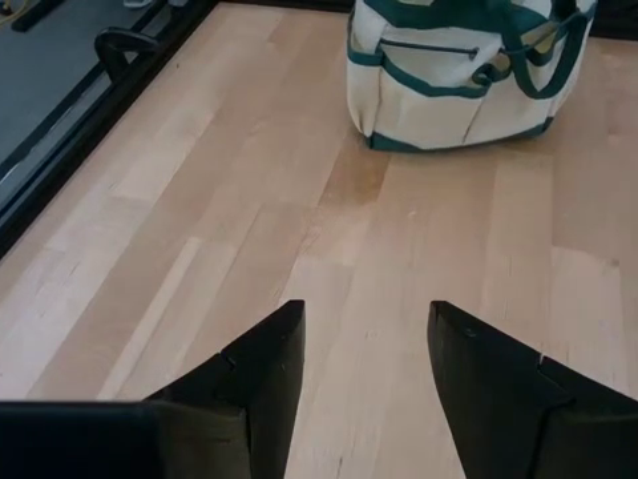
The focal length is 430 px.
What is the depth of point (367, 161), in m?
0.394
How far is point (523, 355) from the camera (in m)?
0.075
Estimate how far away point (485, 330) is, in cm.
8.6
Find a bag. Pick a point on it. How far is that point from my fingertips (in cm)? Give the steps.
Where the fingertips would meet: pixel (365, 319), depth ≈ 11.0 cm
Bag: pixel (464, 64), depth ≈ 30.8 cm
Ahead = object depth - fingertip depth = 30.8 - 11.0 = 19.8 cm
Right of the fingertips ≈ 9.0 cm
Down from the fingertips ≈ -14.8 cm
Distance = sqrt(ahead^2 + right^2 + down^2) = sqrt(19.8^2 + 9.0^2 + (-14.8)^2) = 26.3 cm
